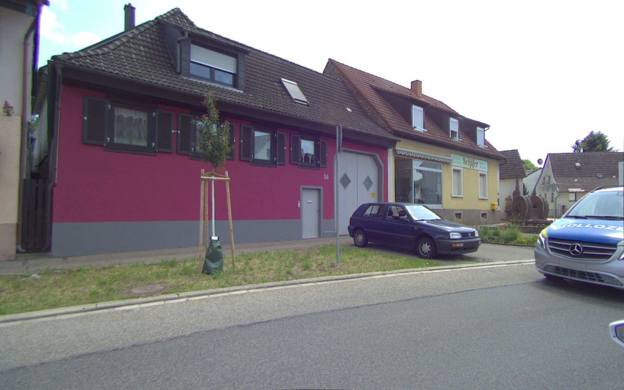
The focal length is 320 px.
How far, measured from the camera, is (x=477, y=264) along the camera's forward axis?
7542 millimetres

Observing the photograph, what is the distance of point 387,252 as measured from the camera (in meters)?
8.72

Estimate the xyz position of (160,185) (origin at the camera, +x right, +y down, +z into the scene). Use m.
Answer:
(-4.50, -0.34, 9.38)

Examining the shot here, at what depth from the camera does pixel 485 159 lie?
22834mm

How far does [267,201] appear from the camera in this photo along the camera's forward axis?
38.2ft

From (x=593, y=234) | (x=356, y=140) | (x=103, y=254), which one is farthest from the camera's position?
(x=356, y=140)

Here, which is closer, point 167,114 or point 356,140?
point 167,114

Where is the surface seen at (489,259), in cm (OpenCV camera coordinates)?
(434, 148, 795)

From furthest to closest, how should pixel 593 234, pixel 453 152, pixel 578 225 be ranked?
1. pixel 453 152
2. pixel 578 225
3. pixel 593 234

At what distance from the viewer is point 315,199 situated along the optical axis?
1325cm

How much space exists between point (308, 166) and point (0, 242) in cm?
915

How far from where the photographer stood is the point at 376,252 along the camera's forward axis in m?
8.68

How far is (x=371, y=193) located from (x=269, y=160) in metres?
5.99

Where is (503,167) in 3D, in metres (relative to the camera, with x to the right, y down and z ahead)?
(18.58, -2.78, 31.51)

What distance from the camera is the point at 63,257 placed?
281 inches

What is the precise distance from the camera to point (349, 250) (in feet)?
28.9

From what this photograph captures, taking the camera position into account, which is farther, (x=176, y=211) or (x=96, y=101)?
(x=176, y=211)

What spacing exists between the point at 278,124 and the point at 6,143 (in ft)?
24.5

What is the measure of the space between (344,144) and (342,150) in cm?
30

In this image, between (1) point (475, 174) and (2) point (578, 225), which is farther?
(1) point (475, 174)

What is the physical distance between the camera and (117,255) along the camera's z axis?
24.9 ft

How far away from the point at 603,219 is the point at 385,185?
1016cm

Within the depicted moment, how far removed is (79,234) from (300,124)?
7.79m
